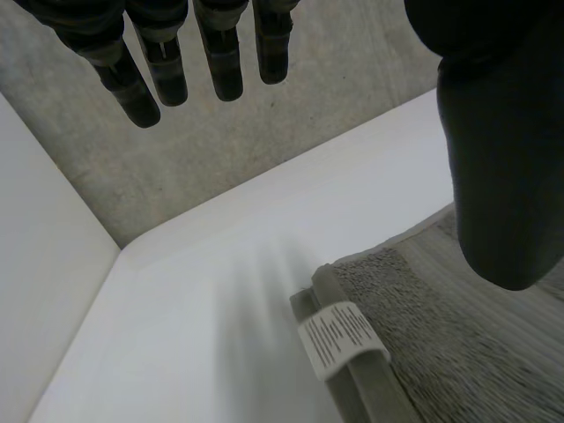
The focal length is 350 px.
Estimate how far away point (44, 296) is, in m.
0.39
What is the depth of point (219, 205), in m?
0.56
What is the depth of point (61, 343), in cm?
37.7
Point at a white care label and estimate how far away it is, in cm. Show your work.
Position in the image: (337, 332)
Edge pixels: (308, 354), (371, 328)
Span in pixels = √((371 - 308)² + (354 - 328)²) = 68 px
Actual span ≈ 3.4 cm
Depth = focal length × actual span / span in pixels = 350 × 3.4 / 68 = 17.5 cm
